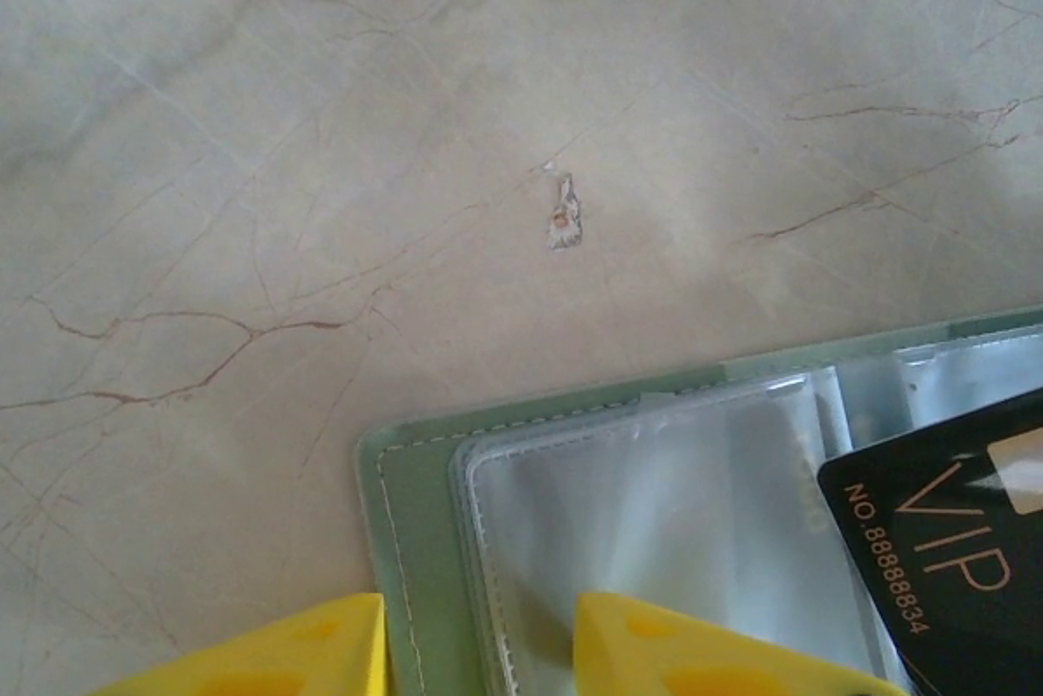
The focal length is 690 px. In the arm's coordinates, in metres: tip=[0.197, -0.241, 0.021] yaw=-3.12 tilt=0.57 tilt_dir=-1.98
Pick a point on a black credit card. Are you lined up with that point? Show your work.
Black credit card: at (956, 562)
Where the gripper would land: (472, 621)
Error right in the picture ≈ 0.066 m
Error up in the picture ≈ 0.008 m
Picture right, in the arm's axes = (cos(yaw), sin(yaw)) = (cos(-3.12), sin(-3.12)) = (-1.000, -0.022)
Picture up, in the arm's axes = (-sin(yaw), cos(yaw)) = (0.022, -1.000)
Move = error right × picture right + error up × picture up = 0.066 × (-1.000, -0.022) + 0.008 × (0.022, -1.000) = (-0.066, -0.009) m
New position = tip + move = (0.197, -0.241) + (-0.066, -0.009) = (0.131, -0.250) m
Length of the move = √((-0.066)² + (-0.009)²) = 0.067 m
Lined up (within 0.02 m)? 0.067 ≥ 0.02, so no
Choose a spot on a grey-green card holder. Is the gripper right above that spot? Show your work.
Grey-green card holder: at (398, 527)
Where the gripper would land: (472, 621)
Error right in the picture ≈ -0.010 m
Error up in the picture ≈ 0.013 m
Picture right, in the arm's axes = (cos(yaw), sin(yaw)) = (cos(-3.12), sin(-3.12)) = (-1.000, -0.022)
Picture up, in the arm's axes = (-sin(yaw), cos(yaw)) = (0.022, -1.000)
Move = error right × picture right + error up × picture up = -0.010 × (-1.000, -0.022) + 0.013 × (0.022, -1.000) = (0.010, -0.013) m
New position = tip + move = (0.197, -0.241) + (0.010, -0.013) = (0.207, -0.254) m
Length of the move = √(0.010² + (-0.013)²) = 0.016 m
Lined up (within 0.02 m)? 0.016 < 0.02, so yes
